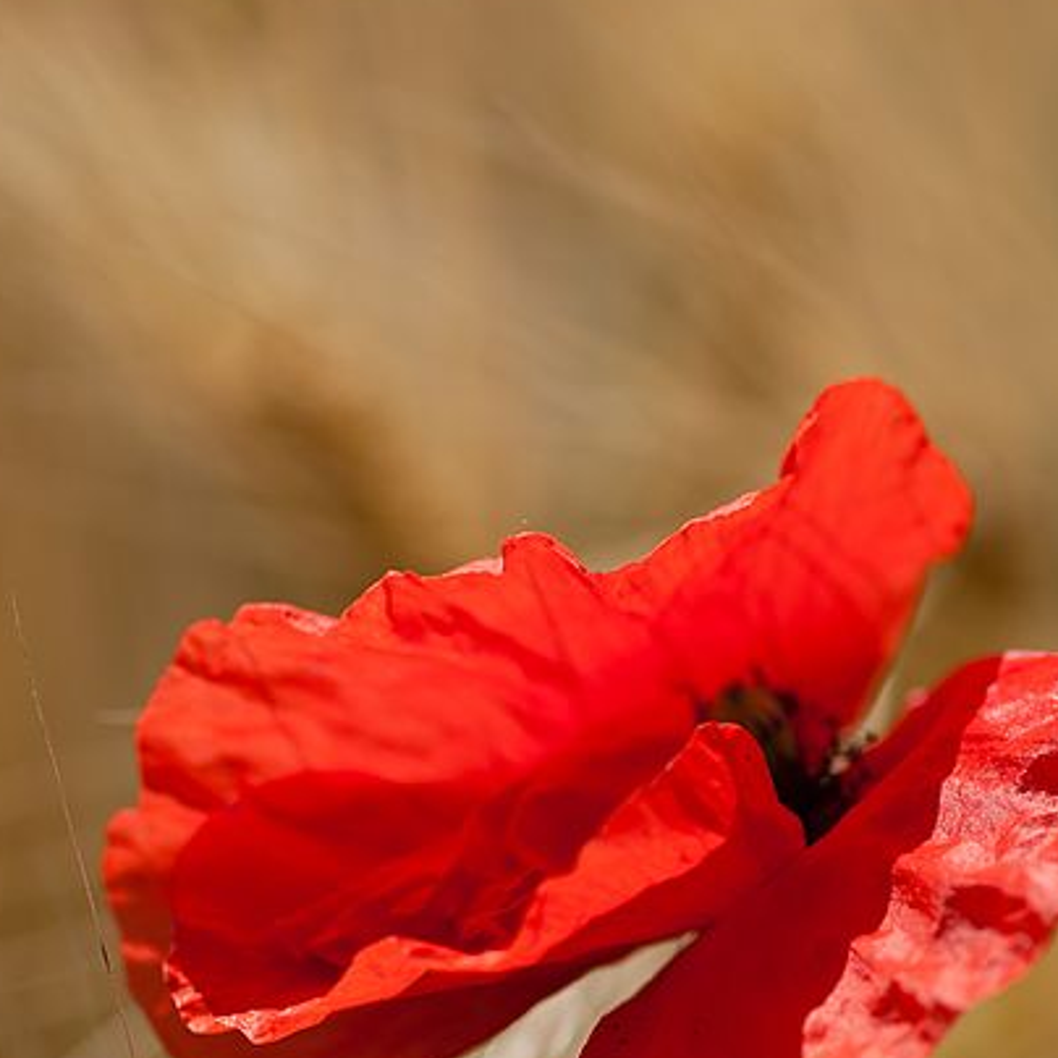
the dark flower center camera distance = 256 millimeters.
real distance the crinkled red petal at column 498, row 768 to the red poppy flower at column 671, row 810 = 21 millimeters.
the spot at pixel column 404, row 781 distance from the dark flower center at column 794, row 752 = 29 millimeters.
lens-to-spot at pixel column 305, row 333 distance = 349 millimeters.
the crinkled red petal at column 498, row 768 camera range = 240 millimeters.
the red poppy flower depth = 223 millimeters.
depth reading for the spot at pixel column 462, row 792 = 240 millimeters.
